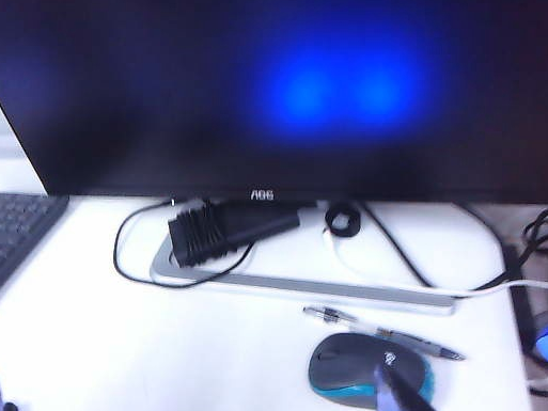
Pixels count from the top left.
| the blue-and-black mouse at pixel [369, 366] offset from the jaw tips along pointing direction | 0.187 metres. |
| the blue-and-black mouse at pixel [369, 366] side-to-side offset from the fingertips | Right by 0.109 metres. |
| sideways alignment to the pen at pixel [384, 331] | Right by 0.135 metres. |
| the pen at pixel [384, 331] z distance from camera | 0.429 metres. |
